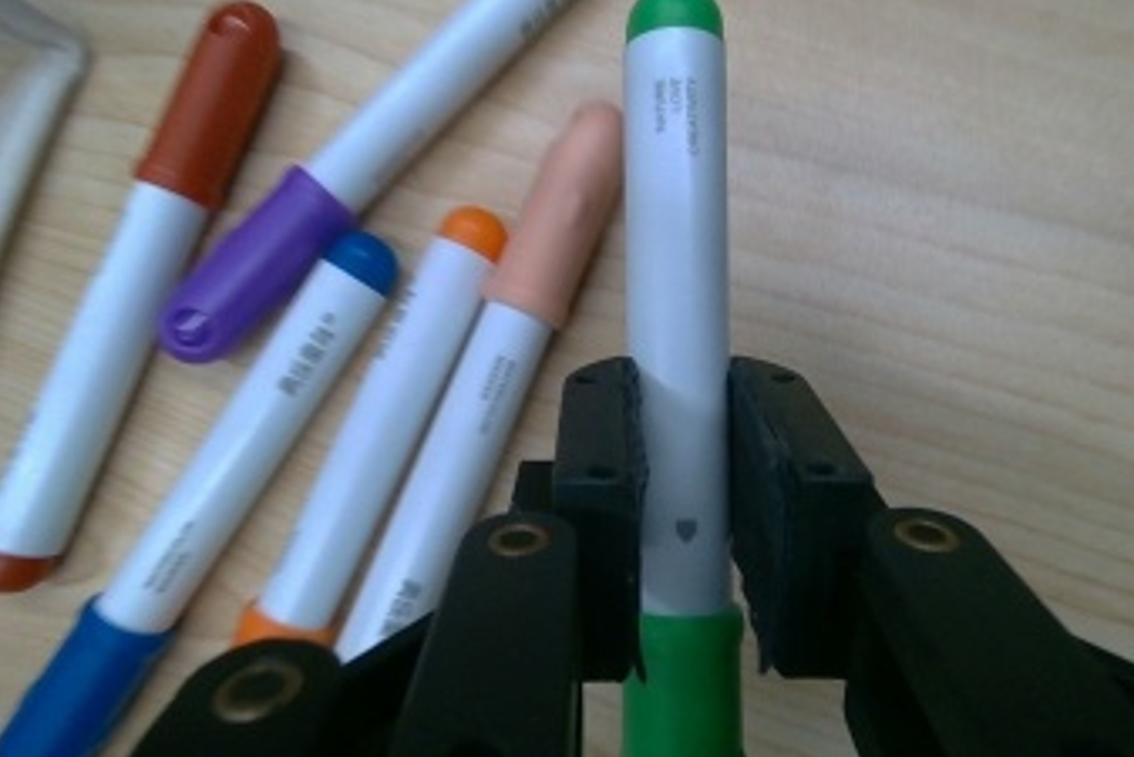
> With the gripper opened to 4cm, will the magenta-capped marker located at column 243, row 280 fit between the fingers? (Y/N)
Y
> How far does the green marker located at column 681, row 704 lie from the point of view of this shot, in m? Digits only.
0.094
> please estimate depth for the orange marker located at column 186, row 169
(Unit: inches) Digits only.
6.1
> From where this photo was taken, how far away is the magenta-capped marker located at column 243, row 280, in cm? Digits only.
15.0
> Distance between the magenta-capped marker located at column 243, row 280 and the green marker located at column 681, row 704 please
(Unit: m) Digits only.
0.119
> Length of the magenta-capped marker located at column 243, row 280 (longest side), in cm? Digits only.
4.6
